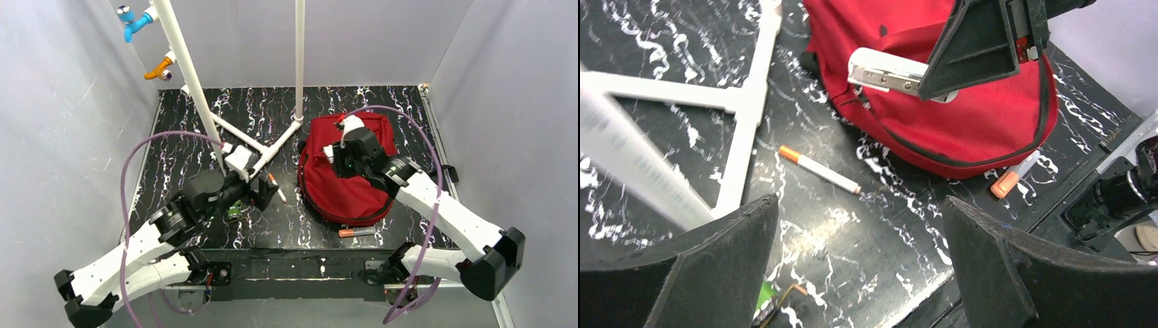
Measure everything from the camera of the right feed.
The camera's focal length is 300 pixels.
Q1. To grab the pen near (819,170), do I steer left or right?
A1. Left for the pen near (819,170).

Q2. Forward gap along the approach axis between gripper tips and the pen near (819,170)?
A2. Something like 170 millimetres.

